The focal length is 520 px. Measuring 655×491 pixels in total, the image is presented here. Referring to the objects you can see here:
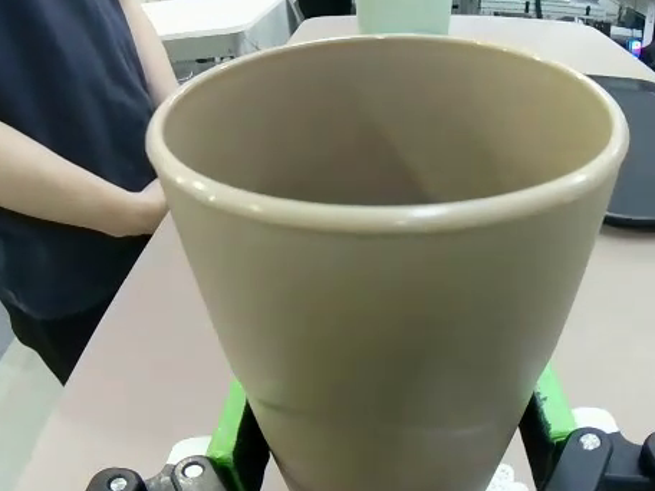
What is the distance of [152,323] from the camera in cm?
31.0

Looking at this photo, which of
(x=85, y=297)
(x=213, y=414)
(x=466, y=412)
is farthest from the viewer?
(x=85, y=297)

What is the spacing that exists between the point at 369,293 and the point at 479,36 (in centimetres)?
87.1

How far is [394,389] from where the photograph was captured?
0.243ft

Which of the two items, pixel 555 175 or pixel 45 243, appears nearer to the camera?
pixel 555 175

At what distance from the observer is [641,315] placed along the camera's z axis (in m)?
0.281

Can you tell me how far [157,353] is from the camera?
28.9 centimetres

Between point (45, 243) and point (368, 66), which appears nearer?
point (368, 66)

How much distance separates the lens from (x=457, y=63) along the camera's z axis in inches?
4.22

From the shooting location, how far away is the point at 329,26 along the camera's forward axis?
0.897 meters

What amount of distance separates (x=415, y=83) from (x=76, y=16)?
487 mm

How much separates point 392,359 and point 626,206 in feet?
1.257

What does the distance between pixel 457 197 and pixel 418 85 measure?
1.16 inches

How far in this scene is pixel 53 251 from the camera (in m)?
0.498

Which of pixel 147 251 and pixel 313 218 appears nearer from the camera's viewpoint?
pixel 313 218

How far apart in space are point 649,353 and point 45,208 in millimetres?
506

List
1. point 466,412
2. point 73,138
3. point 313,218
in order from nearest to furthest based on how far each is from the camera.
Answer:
point 313,218, point 466,412, point 73,138

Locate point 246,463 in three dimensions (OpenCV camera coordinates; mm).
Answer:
(-19, 50, 112)

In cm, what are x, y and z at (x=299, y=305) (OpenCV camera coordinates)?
(-0.4, 0.8, 6.6)

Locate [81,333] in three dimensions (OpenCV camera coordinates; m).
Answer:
(-0.293, 0.106, 0.565)

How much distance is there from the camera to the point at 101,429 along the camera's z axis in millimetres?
246

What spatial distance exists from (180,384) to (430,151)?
0.679ft

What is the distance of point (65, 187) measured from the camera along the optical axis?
17.81 inches
